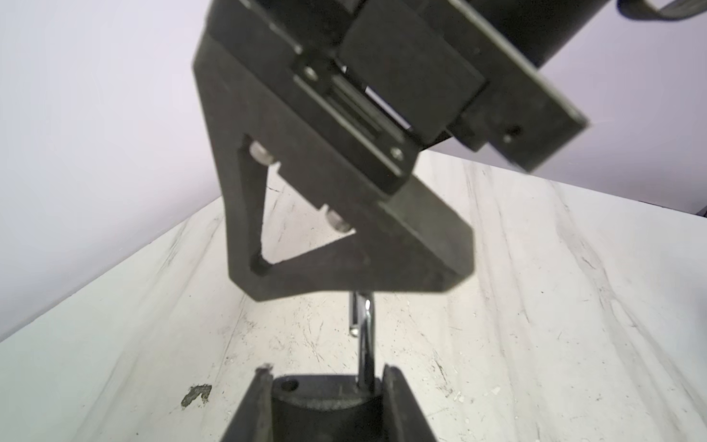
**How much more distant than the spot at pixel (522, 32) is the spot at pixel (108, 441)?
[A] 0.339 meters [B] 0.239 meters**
[B]

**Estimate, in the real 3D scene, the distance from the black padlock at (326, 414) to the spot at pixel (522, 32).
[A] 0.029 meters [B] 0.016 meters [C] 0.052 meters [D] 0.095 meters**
[D]

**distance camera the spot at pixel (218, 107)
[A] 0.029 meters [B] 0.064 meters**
[B]

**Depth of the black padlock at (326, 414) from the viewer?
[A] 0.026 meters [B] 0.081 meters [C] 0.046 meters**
[B]

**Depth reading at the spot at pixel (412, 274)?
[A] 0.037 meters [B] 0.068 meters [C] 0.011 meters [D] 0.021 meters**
[B]

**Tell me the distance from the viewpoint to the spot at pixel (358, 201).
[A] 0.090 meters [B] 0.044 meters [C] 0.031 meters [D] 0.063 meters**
[D]

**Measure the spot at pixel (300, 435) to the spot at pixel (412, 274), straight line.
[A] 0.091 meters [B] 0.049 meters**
[B]

